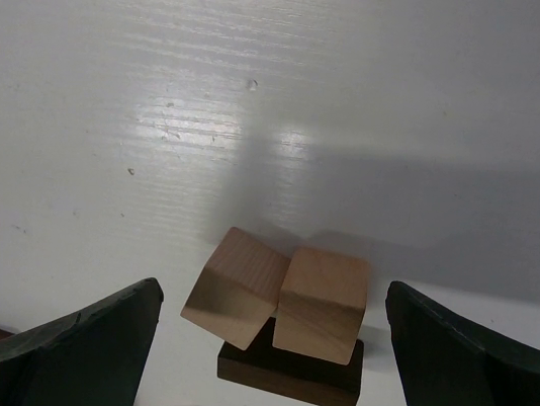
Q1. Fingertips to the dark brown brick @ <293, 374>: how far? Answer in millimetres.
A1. approx 39 mm

